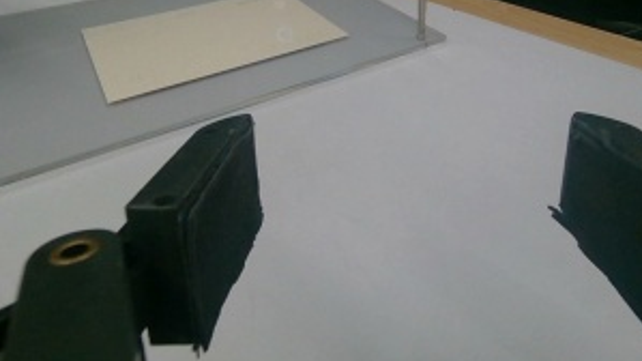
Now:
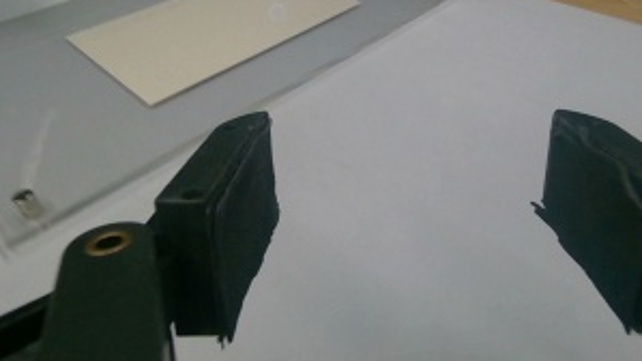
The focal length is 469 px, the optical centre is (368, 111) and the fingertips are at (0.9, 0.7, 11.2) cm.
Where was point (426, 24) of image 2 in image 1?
[423, 58]
